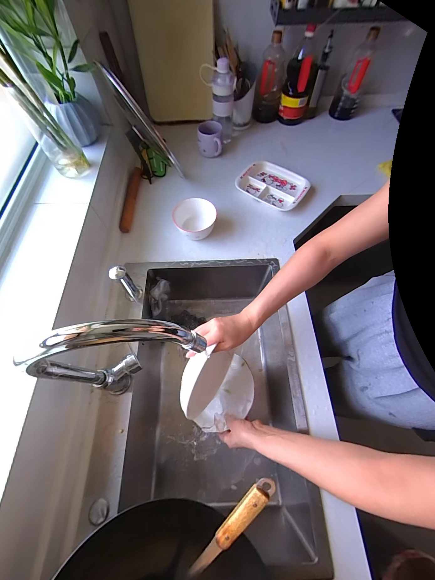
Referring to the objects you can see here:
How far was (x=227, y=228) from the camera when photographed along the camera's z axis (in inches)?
28.17

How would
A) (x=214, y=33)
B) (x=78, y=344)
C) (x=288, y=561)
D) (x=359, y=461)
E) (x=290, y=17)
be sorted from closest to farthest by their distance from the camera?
(x=78, y=344) < (x=359, y=461) < (x=288, y=561) < (x=290, y=17) < (x=214, y=33)

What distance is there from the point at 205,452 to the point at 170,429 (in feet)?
0.55

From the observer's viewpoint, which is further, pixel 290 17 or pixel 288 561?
pixel 290 17

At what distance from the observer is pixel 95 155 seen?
0.67m

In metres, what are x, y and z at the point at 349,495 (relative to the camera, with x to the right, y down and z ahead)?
(0.187, 0.290, 0.322)

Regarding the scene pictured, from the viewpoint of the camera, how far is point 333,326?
635 millimetres

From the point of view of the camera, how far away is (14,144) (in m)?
0.56

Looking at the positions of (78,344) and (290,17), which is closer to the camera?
(78,344)

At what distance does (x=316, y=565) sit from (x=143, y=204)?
943 millimetres

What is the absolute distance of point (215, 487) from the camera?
601mm

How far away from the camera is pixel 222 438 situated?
1.708 feet

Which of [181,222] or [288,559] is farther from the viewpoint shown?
[181,222]

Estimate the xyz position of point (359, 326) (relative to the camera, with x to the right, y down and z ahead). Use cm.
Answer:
(33.1, 8.5, 53.3)

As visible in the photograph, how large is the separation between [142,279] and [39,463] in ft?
1.51

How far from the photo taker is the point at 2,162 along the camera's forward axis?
23.10 inches

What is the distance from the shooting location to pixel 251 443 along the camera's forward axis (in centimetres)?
44.9

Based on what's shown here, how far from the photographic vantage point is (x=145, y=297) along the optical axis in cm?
63.6

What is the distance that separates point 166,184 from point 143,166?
3.77 inches

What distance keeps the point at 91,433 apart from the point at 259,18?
4.513ft

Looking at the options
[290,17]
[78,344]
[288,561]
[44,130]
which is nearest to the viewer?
[78,344]

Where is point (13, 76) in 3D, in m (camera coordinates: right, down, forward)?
(-0.412, -0.431, 0.460)

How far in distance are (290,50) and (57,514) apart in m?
1.34
